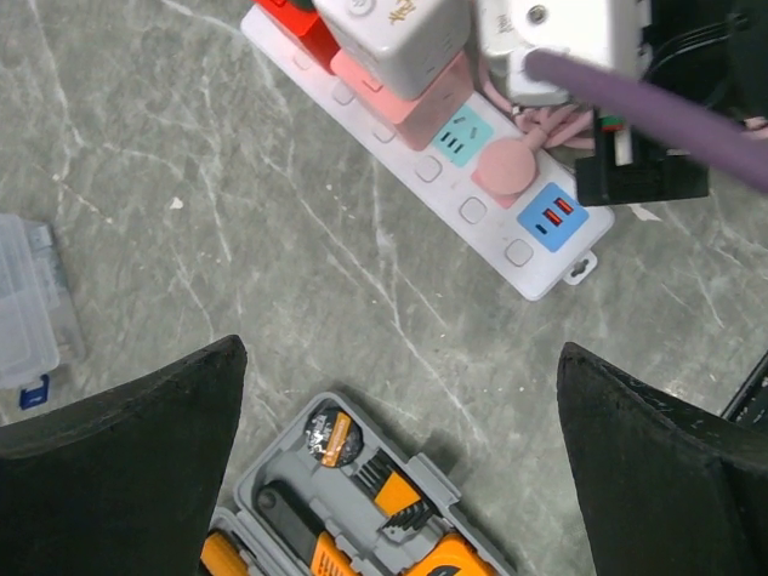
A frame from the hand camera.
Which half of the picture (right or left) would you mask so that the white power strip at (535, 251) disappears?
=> right
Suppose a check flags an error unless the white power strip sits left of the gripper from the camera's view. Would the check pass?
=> no
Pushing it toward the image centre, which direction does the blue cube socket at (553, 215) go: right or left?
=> left
